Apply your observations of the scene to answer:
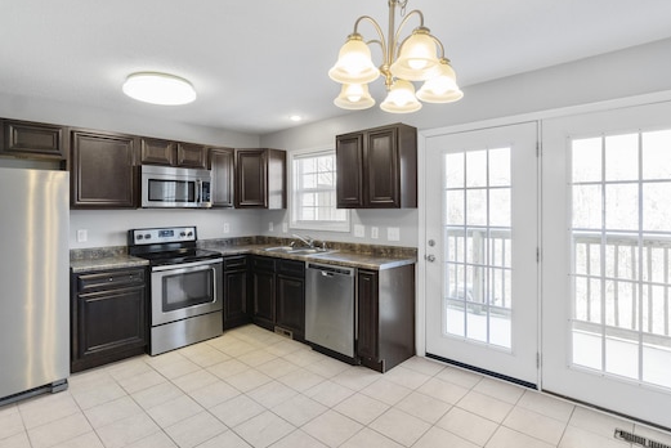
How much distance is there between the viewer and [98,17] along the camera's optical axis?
1959 millimetres

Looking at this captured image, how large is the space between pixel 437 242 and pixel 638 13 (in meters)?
2.05

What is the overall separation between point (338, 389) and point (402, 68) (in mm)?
2447

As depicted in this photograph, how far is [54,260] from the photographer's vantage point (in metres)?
2.74

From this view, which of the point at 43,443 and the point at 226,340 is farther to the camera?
the point at 226,340

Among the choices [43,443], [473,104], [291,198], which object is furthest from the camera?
[291,198]

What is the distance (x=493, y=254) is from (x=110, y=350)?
3545 mm

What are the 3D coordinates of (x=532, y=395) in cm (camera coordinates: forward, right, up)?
(286, 151, -132)

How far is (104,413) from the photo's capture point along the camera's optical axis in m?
2.47

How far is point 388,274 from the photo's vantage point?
3241mm

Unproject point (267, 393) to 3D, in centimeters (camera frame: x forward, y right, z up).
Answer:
(280, -54, -132)

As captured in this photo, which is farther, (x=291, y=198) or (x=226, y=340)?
(x=291, y=198)

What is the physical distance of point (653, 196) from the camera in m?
2.43

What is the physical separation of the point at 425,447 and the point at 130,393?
2217mm

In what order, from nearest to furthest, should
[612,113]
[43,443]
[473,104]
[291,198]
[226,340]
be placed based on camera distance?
[43,443], [612,113], [473,104], [226,340], [291,198]

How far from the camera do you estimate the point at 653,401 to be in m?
2.47

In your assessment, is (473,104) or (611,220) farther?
(473,104)

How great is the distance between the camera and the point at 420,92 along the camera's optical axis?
1.70 m

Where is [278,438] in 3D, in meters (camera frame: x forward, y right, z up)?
(2.26, -0.36, -1.34)

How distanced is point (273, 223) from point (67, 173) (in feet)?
8.73

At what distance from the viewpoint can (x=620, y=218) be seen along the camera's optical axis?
2.54m

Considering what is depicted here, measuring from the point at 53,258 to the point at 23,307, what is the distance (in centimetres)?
40

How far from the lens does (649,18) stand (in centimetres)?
212
